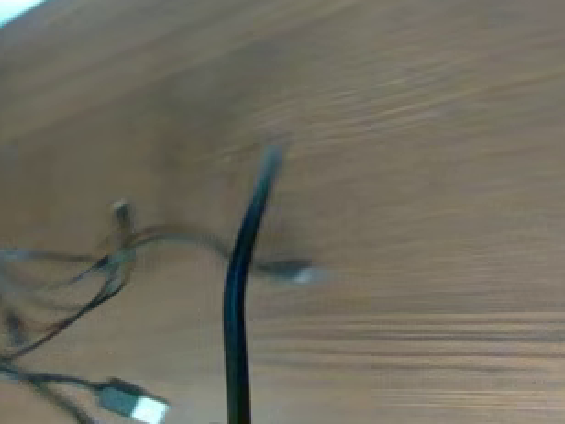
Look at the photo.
Question: What distance is the spot at pixel [542, 26] from the camera at?
A: 27.8 inches
B: 15.4 inches
Answer: B: 15.4 inches

Question: Tell me how far into the scene the spot at pixel [285, 256] sits, measured from the camera.
A: 39.0 inches
B: 8.7 inches
C: 18.4 inches
D: 82.7 inches
Answer: C: 18.4 inches

Question: Is the spot at pixel [367, 261] more remote from the camera than the spot at pixel [160, 311]?
A: No
B: Yes
Answer: A: No

Question: How far from the camera would you say the spot at pixel [420, 212] is?
A: 6.3 inches
B: 16.3 inches
C: 10.2 inches
Answer: B: 16.3 inches

Question: From the viewpoint of this shot, is the spot at pixel [527, 76] under 8 inches away?
A: No
B: Yes
Answer: A: No

Question: camera to the spot at pixel [543, 344] distance pls
A: 79.5 inches
B: 44.9 inches
C: 25.4 inches
D: 14.4 inches
Answer: D: 14.4 inches

